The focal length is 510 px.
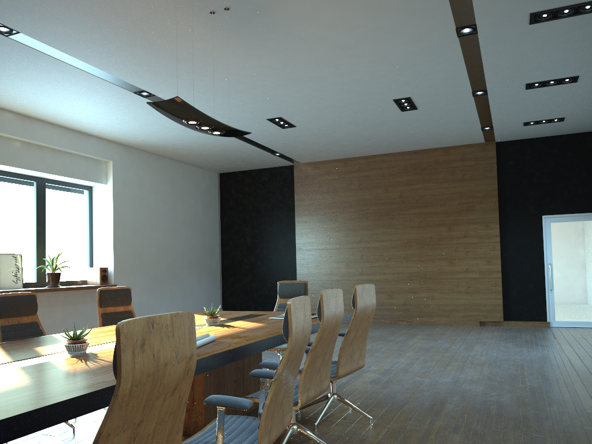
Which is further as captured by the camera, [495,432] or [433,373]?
[433,373]

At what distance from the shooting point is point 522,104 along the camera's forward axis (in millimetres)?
7947

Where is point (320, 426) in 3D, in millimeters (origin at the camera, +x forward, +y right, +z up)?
(4083, 196, -1445)

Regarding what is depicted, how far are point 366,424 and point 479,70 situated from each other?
4.73m

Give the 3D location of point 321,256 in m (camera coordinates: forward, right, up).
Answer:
(11.69, 0.59, -0.26)

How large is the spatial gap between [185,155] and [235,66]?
16.4 feet

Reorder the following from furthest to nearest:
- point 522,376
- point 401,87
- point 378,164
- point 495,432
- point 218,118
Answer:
1. point 378,164
2. point 218,118
3. point 401,87
4. point 522,376
5. point 495,432

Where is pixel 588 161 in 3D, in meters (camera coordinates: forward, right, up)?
(9.73, 5.55, 1.60)

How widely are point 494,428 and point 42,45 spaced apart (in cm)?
574

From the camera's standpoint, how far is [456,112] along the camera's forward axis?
326 inches

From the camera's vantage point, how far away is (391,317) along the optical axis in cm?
1102

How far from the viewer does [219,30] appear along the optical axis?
206 inches

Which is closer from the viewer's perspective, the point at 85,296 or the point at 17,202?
the point at 17,202

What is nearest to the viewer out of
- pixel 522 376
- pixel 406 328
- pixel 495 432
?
pixel 495 432

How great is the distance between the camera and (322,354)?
3.42 meters

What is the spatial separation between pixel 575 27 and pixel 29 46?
580cm

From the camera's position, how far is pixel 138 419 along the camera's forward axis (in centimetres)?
173

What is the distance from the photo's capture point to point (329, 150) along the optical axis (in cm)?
1075

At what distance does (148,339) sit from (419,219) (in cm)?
970

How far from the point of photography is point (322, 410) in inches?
162

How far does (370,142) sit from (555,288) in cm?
458

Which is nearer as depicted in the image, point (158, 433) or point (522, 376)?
point (158, 433)

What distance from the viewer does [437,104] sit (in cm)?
786
